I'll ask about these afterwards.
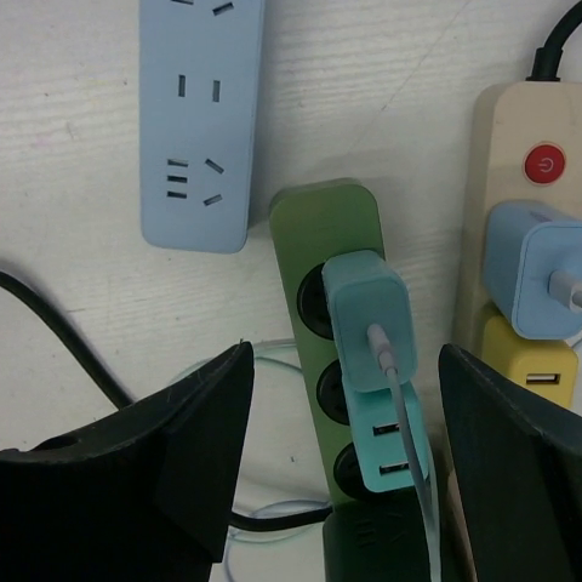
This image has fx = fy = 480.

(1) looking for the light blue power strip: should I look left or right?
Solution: left
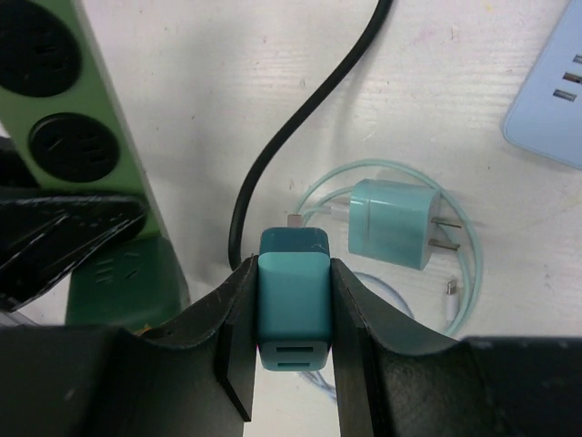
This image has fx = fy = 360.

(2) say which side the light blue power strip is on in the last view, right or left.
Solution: right
